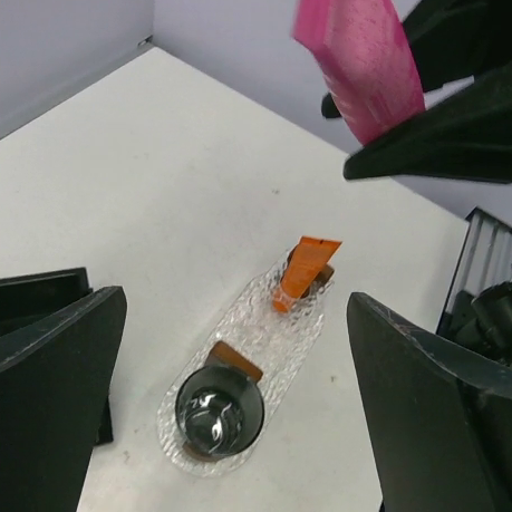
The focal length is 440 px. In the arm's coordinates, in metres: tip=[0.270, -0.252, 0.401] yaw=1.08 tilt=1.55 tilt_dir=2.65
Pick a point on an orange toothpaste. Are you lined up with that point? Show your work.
Orange toothpaste: pixel (314, 252)
Going straight down, the gripper lands at: (154, 492)
Gap right in the image ~ 0.128 m
Gap up in the image ~ 0.212 m
Image right, in the arm's axes = (cos(yaw), sin(yaw)) = (cos(1.08), sin(1.08)) = (0.471, 0.882)
Image up, in the arm's axes = (-sin(yaw), cos(yaw)) = (-0.882, 0.471)
Move = gap right * image right + gap up * image up = 0.128 * (0.471, 0.882) + 0.212 * (-0.882, 0.471) = (-0.127, 0.213) m
New position = tip + move = (0.270, -0.252) + (-0.127, 0.213) = (0.143, -0.039) m
Length of the move = sqrt((-0.127)**2 + 0.213**2) = 0.248 m
Lined up (within 0.02 m)? 0.248 >= 0.02, so no
